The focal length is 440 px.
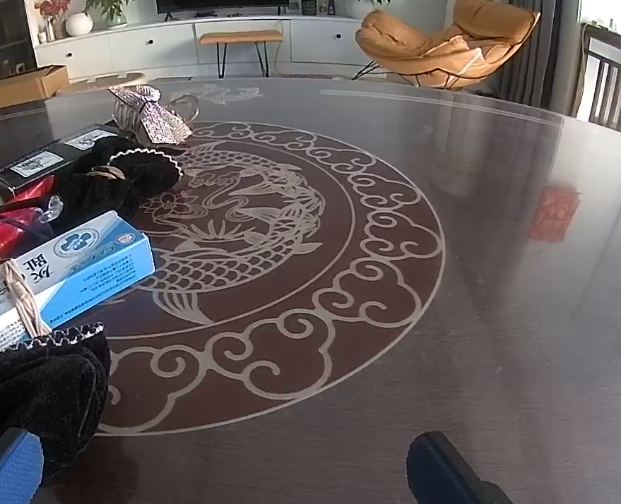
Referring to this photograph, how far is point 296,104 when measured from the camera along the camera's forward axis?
0.448m

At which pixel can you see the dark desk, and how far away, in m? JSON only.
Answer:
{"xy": [497, 318], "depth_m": 0.198}

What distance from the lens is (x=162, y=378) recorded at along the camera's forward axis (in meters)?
0.159

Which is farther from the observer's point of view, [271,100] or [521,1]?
[521,1]

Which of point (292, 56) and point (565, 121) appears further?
point (292, 56)

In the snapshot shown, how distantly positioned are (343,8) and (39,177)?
277.6 cm

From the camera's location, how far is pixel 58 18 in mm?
2519

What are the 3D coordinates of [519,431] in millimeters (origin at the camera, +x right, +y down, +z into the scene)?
(85, 65, 147)

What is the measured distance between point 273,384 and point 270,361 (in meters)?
0.011

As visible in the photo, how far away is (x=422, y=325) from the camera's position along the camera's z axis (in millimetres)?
191

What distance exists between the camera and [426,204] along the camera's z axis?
0.280 meters

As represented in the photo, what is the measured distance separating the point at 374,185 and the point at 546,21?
2207 mm

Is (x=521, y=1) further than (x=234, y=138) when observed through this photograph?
Yes

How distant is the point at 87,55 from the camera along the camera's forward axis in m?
2.569

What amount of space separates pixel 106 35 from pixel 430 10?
213.8 cm

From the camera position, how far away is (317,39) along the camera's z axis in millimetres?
2588

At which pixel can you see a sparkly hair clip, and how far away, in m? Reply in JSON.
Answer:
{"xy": [151, 113], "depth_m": 0.292}

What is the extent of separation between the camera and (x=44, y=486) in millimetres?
115

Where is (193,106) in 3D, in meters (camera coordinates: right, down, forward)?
(-0.120, -0.162, 0.449)
